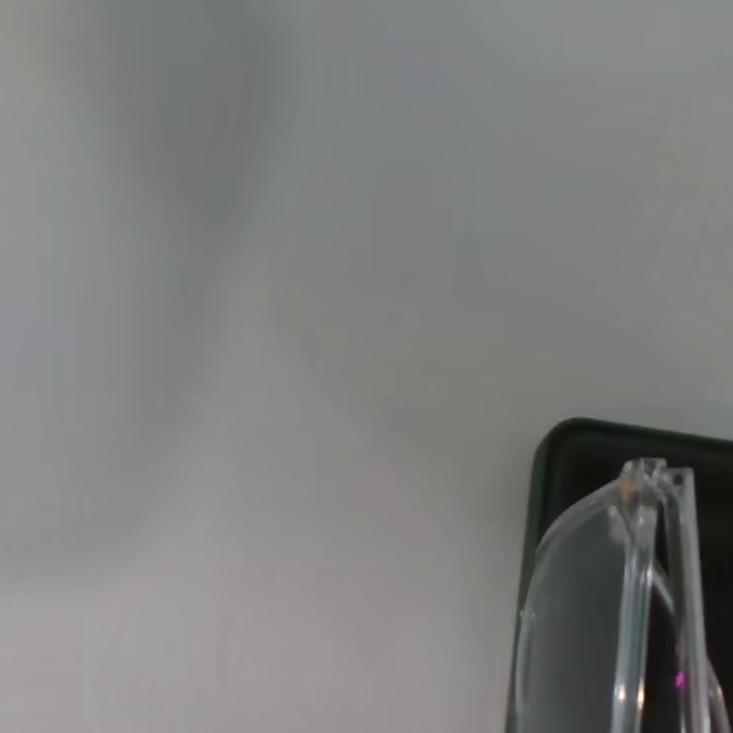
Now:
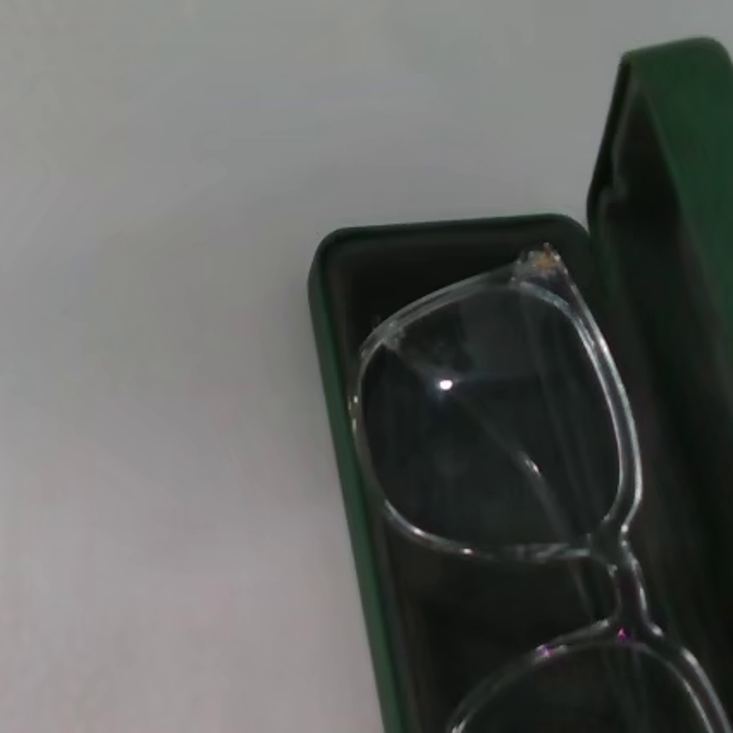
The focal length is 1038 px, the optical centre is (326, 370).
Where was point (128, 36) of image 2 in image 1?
[421, 198]
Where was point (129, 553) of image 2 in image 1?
[322, 679]
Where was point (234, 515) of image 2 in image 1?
[418, 668]
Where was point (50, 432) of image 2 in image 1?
[280, 555]
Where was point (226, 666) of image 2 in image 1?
out of view
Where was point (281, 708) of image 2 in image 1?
out of view
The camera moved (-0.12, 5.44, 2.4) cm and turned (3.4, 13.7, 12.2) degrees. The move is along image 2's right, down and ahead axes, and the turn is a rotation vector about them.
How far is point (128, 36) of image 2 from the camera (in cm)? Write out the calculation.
Same point in image 1: (421, 198)
Lens distortion: small
With the camera's turn undone = (421, 198) rotated by (-3.4, -13.7, -12.2) degrees = (141, 269)
Disparity in y = 269 - 36 = 233 px
Pixels from centre = 269 - 370 = -101 px
Depth = (focal length * move down - pixels from centre * move ahead) / disparity = (1038 * 5.44 - (-101) * 2.4) / 233 = (5646.72 - (-242.4)) / 233 = 5889.12 / 233 = 25.3 cm
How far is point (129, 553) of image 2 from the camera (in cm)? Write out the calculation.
Same point in image 1: (322, 679)
Lens distortion: small
With the camera's turn undone = (322, 679) rotated by (-3.4, -13.7, -12.2) degrees = (144, 776)
Disparity in y = 776 - 553 = 223 px
Pixels from centre = 776 - 370 = 406 px
Depth = (focal length * move down - pixels from centre * move ahead) / disparity = (1038 * 5.44 - 406 * 2.4) / 223 = (5646.72 - 974.4) / 223 = 4672.32 / 223 = 21.0 cm
